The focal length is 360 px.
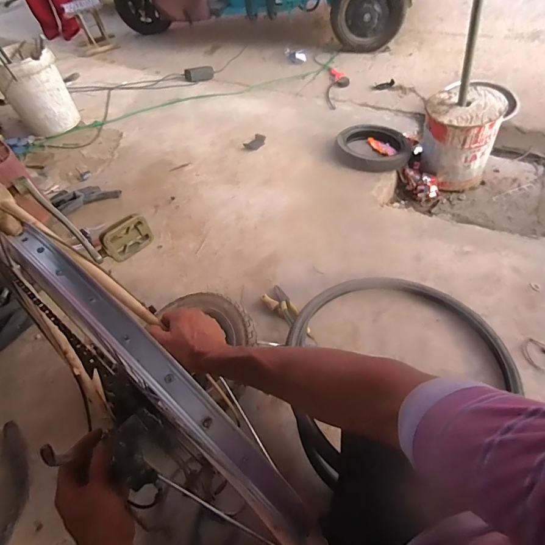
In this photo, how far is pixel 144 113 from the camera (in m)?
2.024

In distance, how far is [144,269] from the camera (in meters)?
1.312

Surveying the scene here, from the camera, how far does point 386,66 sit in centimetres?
231.4

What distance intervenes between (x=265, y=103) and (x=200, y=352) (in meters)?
2.021

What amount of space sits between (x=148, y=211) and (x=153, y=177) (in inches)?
9.62

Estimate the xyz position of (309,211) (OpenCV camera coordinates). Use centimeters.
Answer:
(14.1, -23.5, 138.6)

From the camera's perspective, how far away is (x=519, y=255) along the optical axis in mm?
1163

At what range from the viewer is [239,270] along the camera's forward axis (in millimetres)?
1251

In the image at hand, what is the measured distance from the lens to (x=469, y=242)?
4.036 feet

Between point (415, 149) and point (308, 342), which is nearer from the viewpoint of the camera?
point (308, 342)

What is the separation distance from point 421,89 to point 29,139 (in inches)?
89.51

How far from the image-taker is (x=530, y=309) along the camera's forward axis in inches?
41.10

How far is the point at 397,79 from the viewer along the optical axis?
89.17 inches

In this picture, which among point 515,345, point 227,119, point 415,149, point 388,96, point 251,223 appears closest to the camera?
point 515,345

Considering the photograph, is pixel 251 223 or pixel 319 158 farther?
pixel 319 158

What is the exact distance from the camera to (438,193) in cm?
160.0

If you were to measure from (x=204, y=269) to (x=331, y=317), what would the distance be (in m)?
0.475

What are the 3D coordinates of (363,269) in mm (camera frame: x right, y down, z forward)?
(304, -9, 1212)

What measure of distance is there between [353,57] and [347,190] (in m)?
1.571

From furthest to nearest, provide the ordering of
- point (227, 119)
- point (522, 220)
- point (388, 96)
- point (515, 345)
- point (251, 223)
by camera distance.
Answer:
1. point (388, 96)
2. point (227, 119)
3. point (522, 220)
4. point (251, 223)
5. point (515, 345)

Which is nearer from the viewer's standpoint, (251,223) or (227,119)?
(251,223)

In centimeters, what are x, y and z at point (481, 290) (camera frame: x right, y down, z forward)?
(63.6, 5.5, 109.8)

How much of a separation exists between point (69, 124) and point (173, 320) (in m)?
1.962
